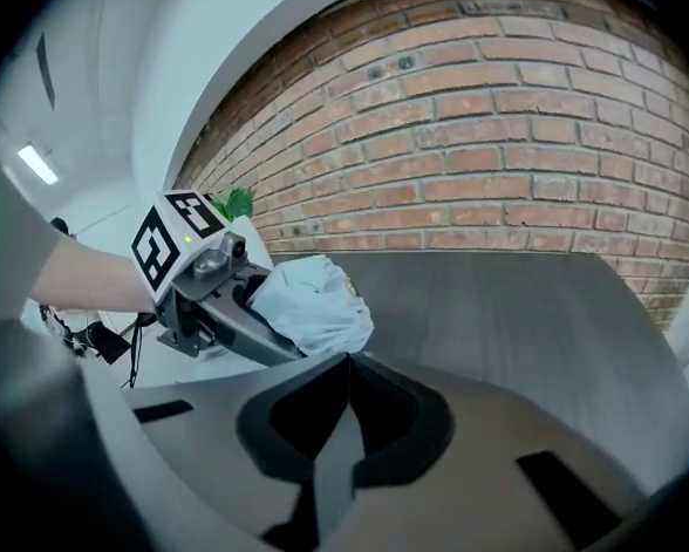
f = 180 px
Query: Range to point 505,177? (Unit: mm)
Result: Close to 249 mm.
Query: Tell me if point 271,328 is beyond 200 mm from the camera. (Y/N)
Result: N
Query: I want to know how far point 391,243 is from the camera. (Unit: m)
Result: Roughly 0.468 m from the viewpoint.
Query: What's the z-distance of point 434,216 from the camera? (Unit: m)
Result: 0.374 m from the camera.
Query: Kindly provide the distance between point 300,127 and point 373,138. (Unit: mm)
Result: Somewhere around 225 mm.
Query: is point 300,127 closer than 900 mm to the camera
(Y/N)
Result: Y
